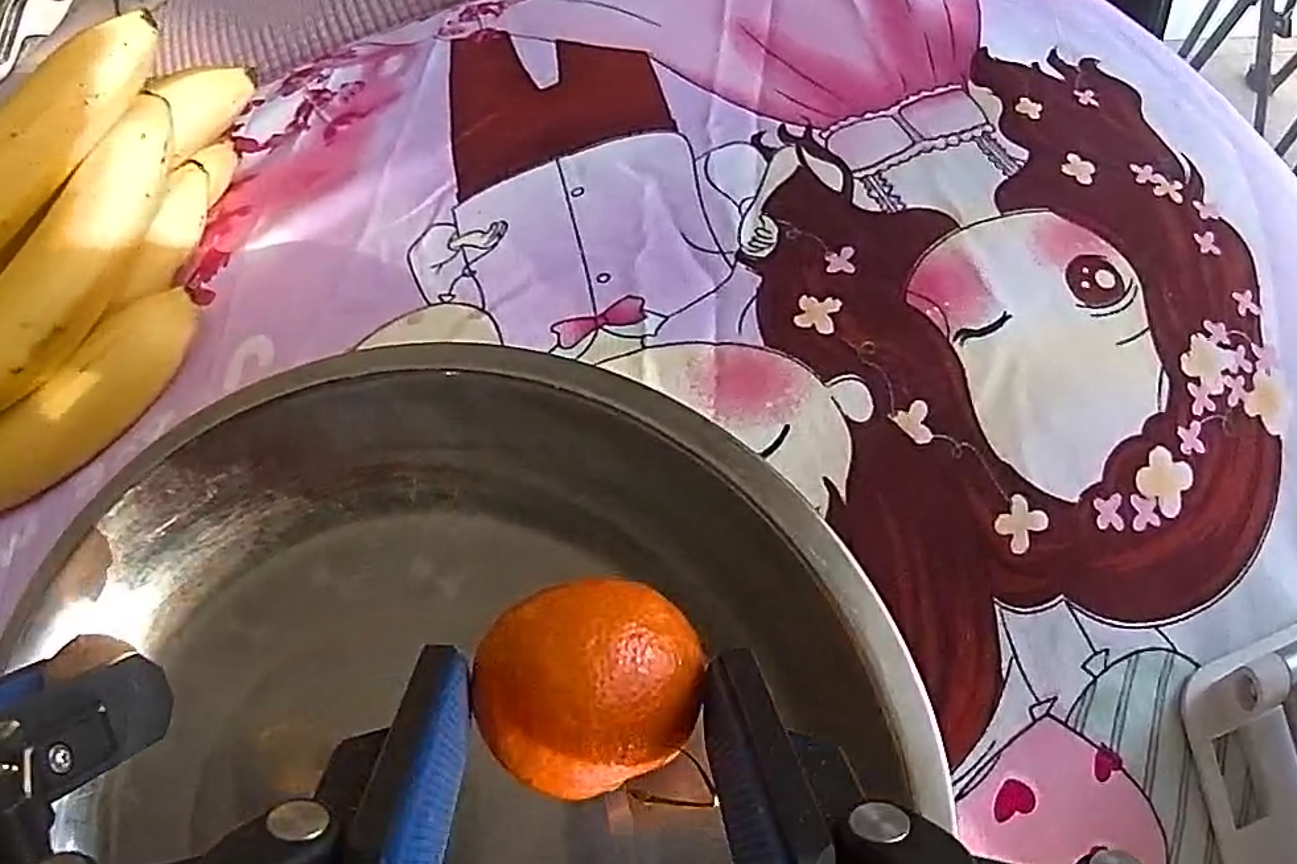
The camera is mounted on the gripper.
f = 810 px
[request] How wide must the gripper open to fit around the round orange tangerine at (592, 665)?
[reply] 3.6 cm.
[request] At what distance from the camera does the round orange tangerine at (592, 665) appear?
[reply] 11.3 cm.
